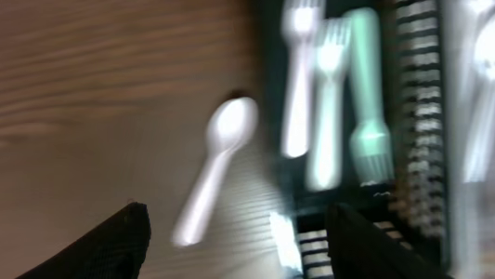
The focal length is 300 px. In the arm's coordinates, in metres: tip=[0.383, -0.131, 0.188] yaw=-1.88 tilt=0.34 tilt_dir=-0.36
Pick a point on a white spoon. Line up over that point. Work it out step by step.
White spoon: pixel (233, 122)
Where the gripper would land: (228, 123)
Error right in the image ~ 0.004 m
Error up in the image ~ 0.001 m
Image right, in the arm's axes = (cos(yaw), sin(yaw)) = (cos(-1.88), sin(-1.88)) = (-0.304, -0.953)
Image up, in the arm's axes = (-sin(yaw), cos(yaw)) = (0.953, -0.304)
Move = error right * image right + error up * image up = 0.004 * (-0.304, -0.953) + 0.001 * (0.953, -0.304) = (0.000, -0.004) m
New position = tip + move = (0.383, -0.131) + (0.000, -0.004) = (0.383, -0.135) m
Distance to move = sqrt(0.000**2 + (-0.004)**2) = 0.004 m
Lined up already (within 0.02 m)? 0.004 < 0.02, so yes
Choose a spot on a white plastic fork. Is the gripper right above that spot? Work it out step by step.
White plastic fork: pixel (303, 13)
Where the gripper would land: (228, 123)
Error right in the image ~ 0.066 m
Error up in the image ~ 0.102 m
Image right, in the arm's axes = (cos(yaw), sin(yaw)) = (cos(-1.88), sin(-1.88)) = (-0.304, -0.953)
Image up, in the arm's axes = (-sin(yaw), cos(yaw)) = (0.953, -0.304)
Move = error right * image right + error up * image up = 0.066 * (-0.304, -0.953) + 0.102 * (0.953, -0.304) = (0.077, -0.094) m
New position = tip + move = (0.383, -0.131) + (0.077, -0.094) = (0.460, -0.225) m
Distance to move = sqrt(0.077**2 + (-0.094)**2) = 0.122 m
Lined up (within 0.02 m)? 0.122 >= 0.02, so no
